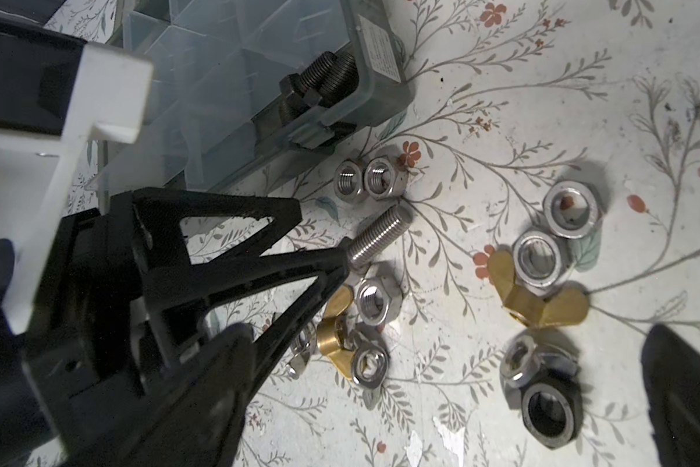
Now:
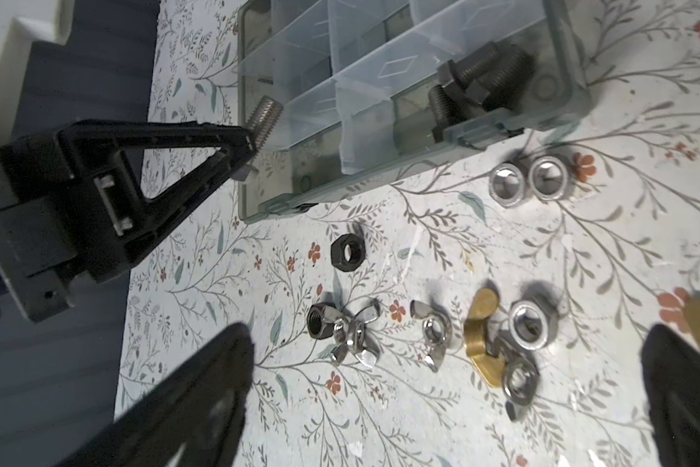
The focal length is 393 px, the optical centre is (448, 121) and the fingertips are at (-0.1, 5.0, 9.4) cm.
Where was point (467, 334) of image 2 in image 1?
[320, 331]
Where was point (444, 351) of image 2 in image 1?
[308, 358]
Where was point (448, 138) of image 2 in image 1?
[282, 143]
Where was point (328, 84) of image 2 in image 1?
[173, 111]
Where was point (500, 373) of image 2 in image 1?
[352, 362]
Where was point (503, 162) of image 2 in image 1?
[344, 161]
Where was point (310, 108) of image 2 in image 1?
[168, 139]
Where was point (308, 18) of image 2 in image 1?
[158, 52]
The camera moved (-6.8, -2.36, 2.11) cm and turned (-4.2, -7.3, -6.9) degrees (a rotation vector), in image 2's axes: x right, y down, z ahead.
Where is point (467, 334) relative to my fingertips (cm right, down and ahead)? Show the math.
Match in image 1: (320, 331)
Lens distortion: small
Corrected for the turn = (320, 331) rotated by (4.2, 7.3, 6.9) degrees = (356, 276)
Disparity in x = 356 - 467 = -111 px
Pixels from centre = 356 - 448 = -92 px
Depth = (focal length * move right - pixels from centre * move ahead) / disparity = (393 * (-6.8) - (-92) * 2.11) / (-111) = (-2672.4 - (-194.12)) / (-111) = -2478.28 / (-111) = 22.3 cm
Right of the camera ≈ 1.1 cm
Down from the camera ≈ 11.3 cm
From the fingertips = (right, down, depth) - fingertips = (1.1, 11.3, 22.3) - (-0.1, 5.0, 9.4) = (1.2, 6.3, 12.9) cm
Between the fingers? no
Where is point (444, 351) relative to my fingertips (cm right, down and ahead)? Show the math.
Match in image 1: (308, 358)
Lens distortion: small
Corrected for the turn = (308, 358) rotated by (4.2, 7.3, 6.9) degrees = (343, 298)
Disparity in x = 343 - 444 = -101 px
Pixels from centre = 343 - 448 = -105 px
Depth = (focal length * move right - pixels from centre * move ahead) / disparity = (393 * (-6.8) - (-105) * 2.11) / (-101) = (-2672.4 - (-221.55)) / (-101) = -2450.85 / (-101) = 24.3 cm
Right of the camera ≈ -0.2 cm
Down from the camera ≈ 13.4 cm
From the fingertips = (right, down, depth) - fingertips = (-0.2, 13.4, 24.3) - (-0.1, 5.0, 9.4) = (-0.1, 8.4, 14.9) cm
Between the fingers? no
